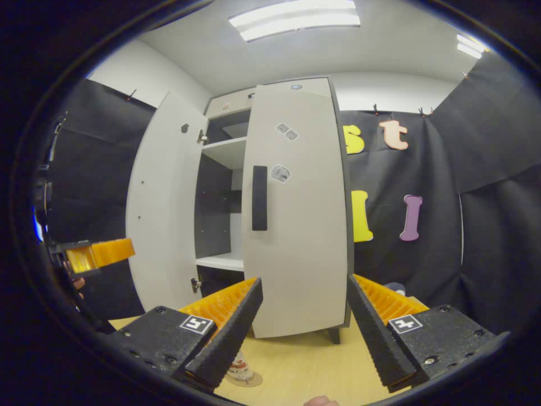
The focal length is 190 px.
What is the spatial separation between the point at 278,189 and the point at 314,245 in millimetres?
165

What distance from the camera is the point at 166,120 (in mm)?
419

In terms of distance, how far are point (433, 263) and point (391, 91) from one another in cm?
151.7

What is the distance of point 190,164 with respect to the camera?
570mm

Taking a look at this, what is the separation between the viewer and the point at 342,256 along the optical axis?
39.9 centimetres

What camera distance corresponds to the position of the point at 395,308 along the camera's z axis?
0.073 metres

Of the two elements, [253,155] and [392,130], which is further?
[392,130]

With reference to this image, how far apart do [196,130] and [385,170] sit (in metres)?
0.959

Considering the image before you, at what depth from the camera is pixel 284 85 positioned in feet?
1.831

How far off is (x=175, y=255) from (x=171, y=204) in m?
0.177

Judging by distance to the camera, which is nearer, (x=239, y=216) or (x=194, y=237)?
(x=194, y=237)

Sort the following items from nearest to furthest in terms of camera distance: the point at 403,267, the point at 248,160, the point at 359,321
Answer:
the point at 359,321 < the point at 248,160 < the point at 403,267

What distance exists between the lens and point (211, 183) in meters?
0.711

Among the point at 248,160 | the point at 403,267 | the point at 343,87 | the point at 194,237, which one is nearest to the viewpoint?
the point at 248,160

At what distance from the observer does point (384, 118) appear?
0.928 metres

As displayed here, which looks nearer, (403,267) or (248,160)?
(248,160)

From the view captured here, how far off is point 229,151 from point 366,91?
1260mm

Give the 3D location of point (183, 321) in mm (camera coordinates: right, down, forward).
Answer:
(-53, 73, 72)

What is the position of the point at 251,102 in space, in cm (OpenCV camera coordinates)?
(-8.8, -42.4, 58.0)

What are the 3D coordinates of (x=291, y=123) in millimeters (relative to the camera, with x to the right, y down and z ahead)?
(46, -236, 432)

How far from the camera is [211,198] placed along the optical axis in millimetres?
712

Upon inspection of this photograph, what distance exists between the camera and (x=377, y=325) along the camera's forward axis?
0.207 feet

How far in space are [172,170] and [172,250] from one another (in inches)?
10.75
